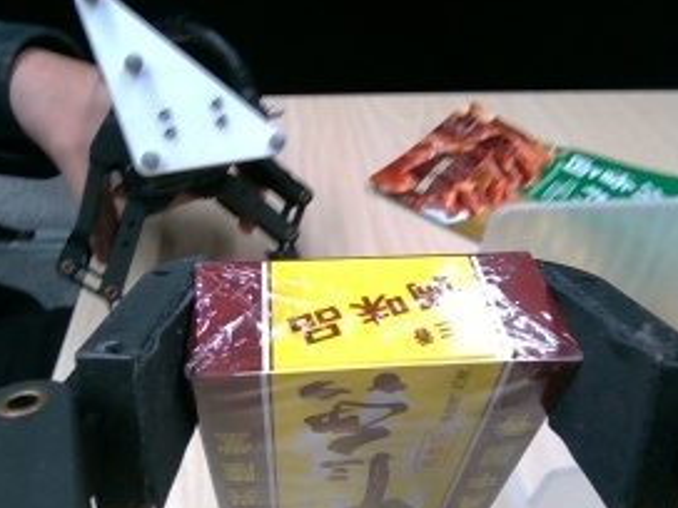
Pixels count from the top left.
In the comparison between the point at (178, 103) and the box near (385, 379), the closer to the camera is the box near (385, 379).
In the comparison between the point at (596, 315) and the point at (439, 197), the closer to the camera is the point at (596, 315).
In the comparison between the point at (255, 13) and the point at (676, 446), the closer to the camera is the point at (676, 446).
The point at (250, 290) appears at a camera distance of 79 millimetres.
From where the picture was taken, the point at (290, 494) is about 95 millimetres away.
